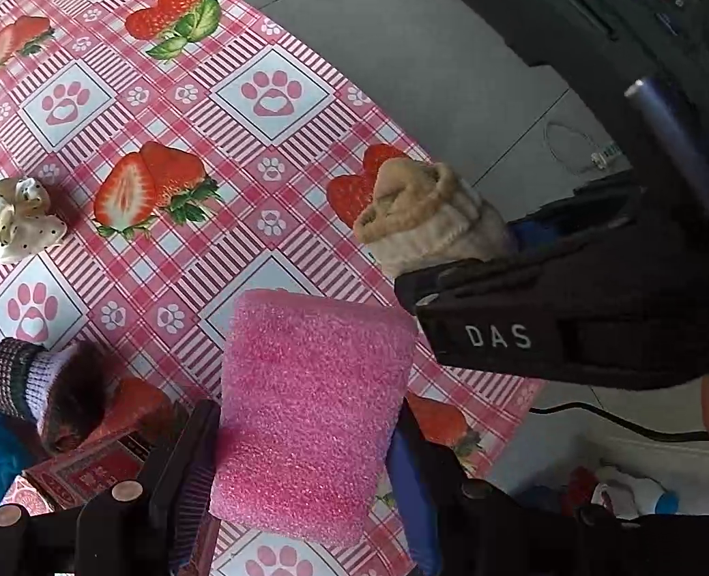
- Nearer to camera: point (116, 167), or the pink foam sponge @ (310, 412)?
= pink foam sponge @ (310, 412)
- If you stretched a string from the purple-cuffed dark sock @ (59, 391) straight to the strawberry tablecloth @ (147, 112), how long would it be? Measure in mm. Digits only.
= 218
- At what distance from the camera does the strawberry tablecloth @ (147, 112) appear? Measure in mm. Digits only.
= 278
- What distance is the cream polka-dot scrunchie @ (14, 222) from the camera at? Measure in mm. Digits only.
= 198
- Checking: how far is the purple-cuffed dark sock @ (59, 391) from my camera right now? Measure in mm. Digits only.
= 186
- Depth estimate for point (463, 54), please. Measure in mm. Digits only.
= 1077
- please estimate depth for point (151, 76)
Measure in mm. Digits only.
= 283
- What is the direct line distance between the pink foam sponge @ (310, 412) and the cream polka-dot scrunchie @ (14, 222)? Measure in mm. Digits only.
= 236
